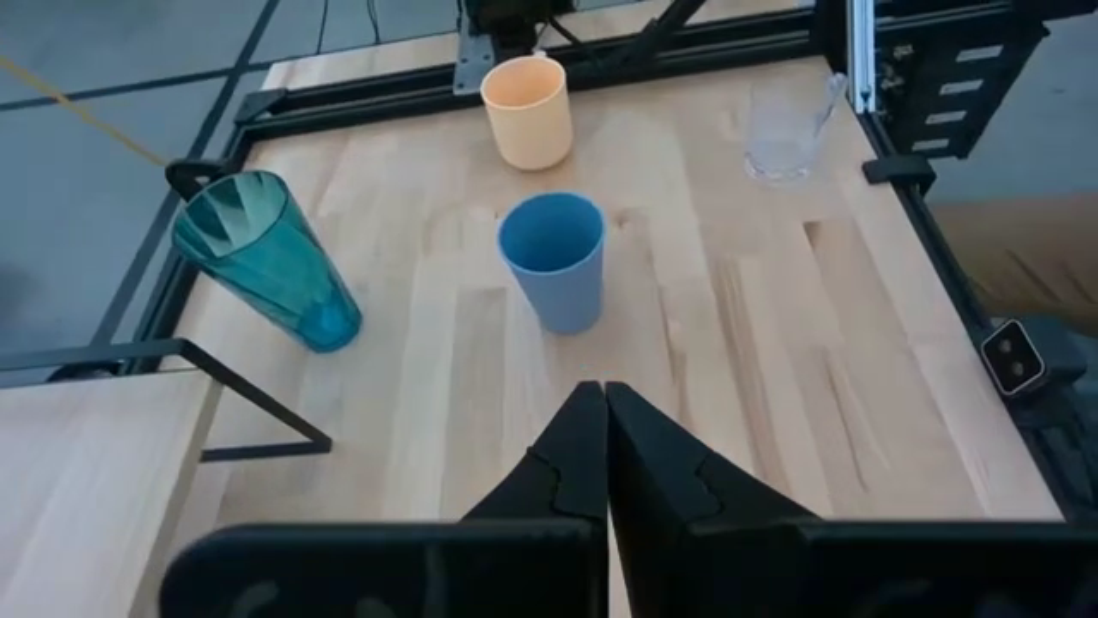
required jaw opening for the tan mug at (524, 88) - 8.1 cm
